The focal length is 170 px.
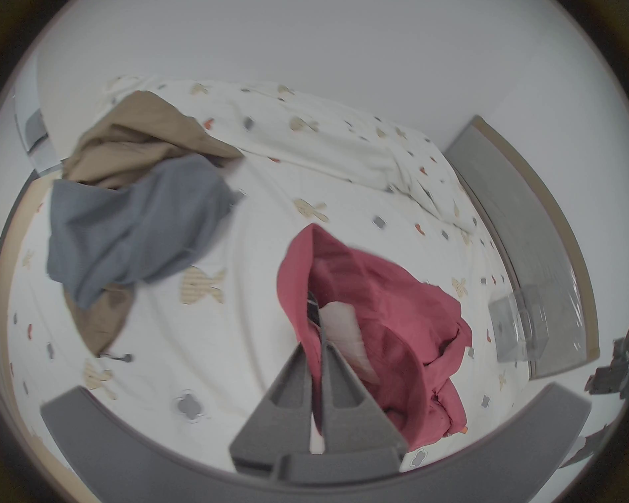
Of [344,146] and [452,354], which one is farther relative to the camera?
[344,146]

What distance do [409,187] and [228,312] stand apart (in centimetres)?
57.2

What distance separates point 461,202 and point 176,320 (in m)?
0.893

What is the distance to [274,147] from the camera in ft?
1.367

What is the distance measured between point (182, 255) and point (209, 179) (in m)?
0.122

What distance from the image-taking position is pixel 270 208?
33.1 cm

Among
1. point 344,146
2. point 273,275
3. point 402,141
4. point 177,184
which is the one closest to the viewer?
point 177,184

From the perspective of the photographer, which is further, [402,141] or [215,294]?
[402,141]

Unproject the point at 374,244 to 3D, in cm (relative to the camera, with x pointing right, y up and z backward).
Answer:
(13.1, 1.5, -36.7)

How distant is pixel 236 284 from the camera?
0.246 m

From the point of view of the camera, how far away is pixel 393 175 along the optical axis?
0.460 m

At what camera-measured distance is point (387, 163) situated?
443mm

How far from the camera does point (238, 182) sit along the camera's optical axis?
0.341 m

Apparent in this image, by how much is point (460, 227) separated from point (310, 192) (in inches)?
23.22

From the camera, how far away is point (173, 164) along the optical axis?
0.586 feet

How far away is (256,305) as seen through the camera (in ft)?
0.796

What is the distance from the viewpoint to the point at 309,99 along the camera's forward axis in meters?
0.584

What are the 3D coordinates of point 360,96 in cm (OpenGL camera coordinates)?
(22.6, 75.6, -64.4)

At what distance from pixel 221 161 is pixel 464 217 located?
0.792 meters

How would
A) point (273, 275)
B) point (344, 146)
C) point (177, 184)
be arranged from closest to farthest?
point (177, 184) → point (273, 275) → point (344, 146)

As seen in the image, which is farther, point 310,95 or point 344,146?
point 310,95

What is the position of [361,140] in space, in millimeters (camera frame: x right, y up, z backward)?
(132, 315, -427)

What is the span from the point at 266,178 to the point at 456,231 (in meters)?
0.666
